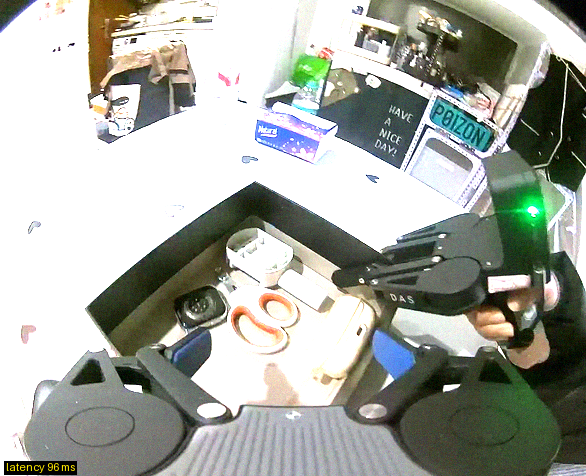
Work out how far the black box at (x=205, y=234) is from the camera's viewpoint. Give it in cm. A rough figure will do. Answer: The black box at (x=205, y=234) sits about 24 centimetres away.
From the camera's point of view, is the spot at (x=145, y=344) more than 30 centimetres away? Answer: no
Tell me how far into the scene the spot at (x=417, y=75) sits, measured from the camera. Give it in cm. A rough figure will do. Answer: Roughly 102 centimetres.
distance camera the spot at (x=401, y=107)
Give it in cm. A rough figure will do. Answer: Roughly 118 centimetres.
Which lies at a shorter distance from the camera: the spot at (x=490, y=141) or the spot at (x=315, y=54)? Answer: The spot at (x=490, y=141) is nearer.
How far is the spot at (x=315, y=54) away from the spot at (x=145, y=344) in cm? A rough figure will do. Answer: Straight line: 207 centimetres.
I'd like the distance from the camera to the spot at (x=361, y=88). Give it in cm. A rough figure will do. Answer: 125 centimetres.
